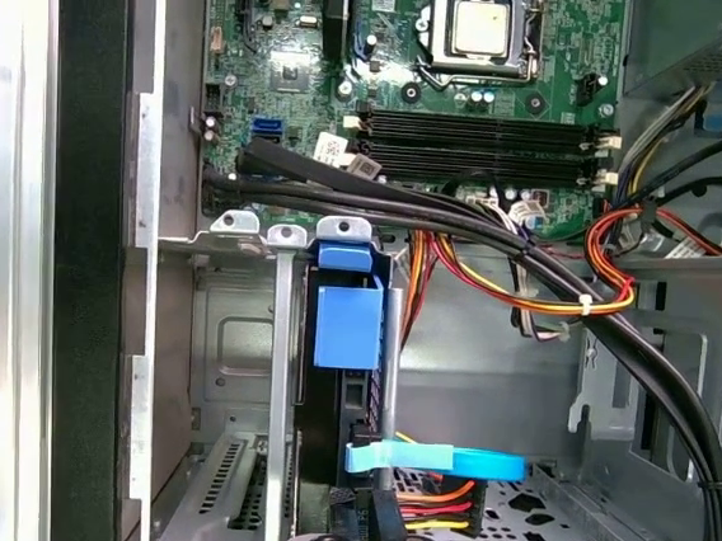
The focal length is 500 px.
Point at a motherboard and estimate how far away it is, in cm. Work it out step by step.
Pixel: (422, 89)
Edge pixels: (204, 99), (614, 120)
Size in pixels = √((614 − 204)² + (120 − 99)²) = 411 px
Actual size ≈ 24.3 cm
Depth = focal length × actual size ÷ size in pixels = 500 × 24.3 ÷ 411 = 29.6 cm
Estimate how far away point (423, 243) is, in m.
0.246
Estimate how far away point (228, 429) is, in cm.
31.7
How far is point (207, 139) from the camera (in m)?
0.278
